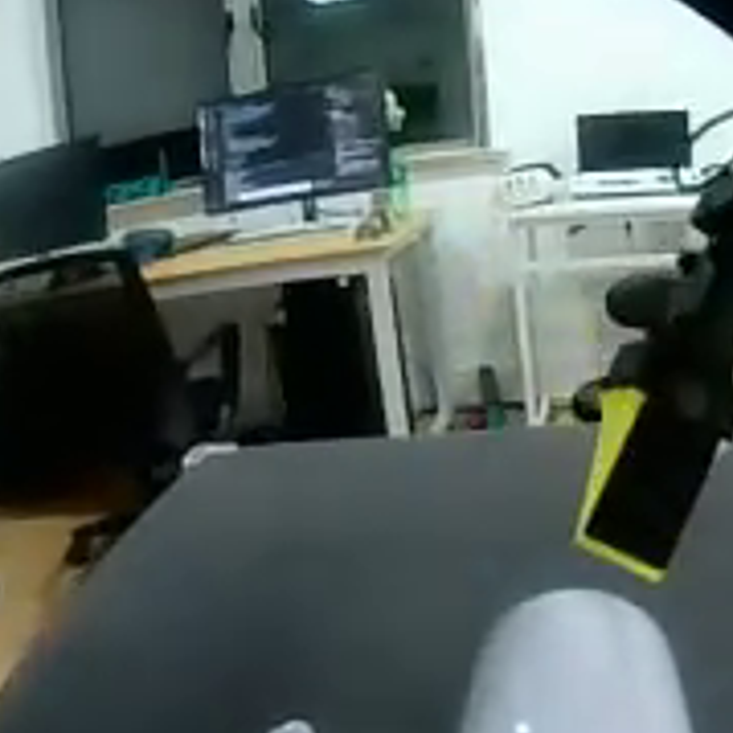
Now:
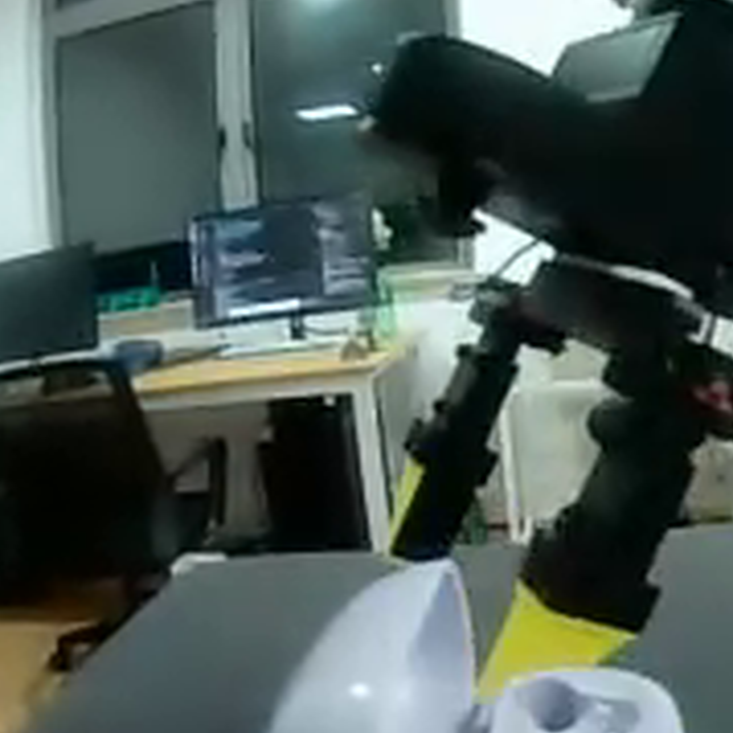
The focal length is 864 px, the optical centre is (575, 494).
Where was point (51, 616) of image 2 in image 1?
[66, 509]
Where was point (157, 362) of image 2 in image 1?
[168, 250]
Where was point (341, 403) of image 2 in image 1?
[355, 283]
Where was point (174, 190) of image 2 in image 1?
[180, 77]
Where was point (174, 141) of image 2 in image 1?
[179, 28]
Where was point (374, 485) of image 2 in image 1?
[389, 364]
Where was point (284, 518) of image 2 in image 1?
[297, 400]
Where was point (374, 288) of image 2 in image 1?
[387, 168]
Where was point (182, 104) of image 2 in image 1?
out of view
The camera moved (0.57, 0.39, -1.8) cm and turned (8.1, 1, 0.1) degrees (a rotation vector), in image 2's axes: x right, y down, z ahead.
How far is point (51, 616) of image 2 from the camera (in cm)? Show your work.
In image 1: (66, 509)
Lens distortion: too large to triangulate
Estimated depth ≈ 233.8 cm
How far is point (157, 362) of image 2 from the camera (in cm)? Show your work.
In image 1: (168, 250)
Lens distortion: too large to triangulate
Estimated depth ≈ 230.3 cm
